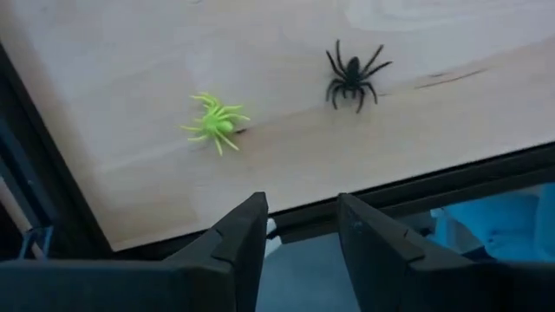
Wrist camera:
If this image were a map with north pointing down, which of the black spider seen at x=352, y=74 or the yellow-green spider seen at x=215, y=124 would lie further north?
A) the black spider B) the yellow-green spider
B) the yellow-green spider
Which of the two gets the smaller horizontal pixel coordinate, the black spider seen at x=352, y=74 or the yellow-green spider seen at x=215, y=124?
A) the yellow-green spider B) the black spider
A) the yellow-green spider
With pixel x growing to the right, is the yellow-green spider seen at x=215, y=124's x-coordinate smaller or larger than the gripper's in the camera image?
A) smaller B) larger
A) smaller
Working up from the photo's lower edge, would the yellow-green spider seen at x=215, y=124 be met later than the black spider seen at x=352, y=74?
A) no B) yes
A) no
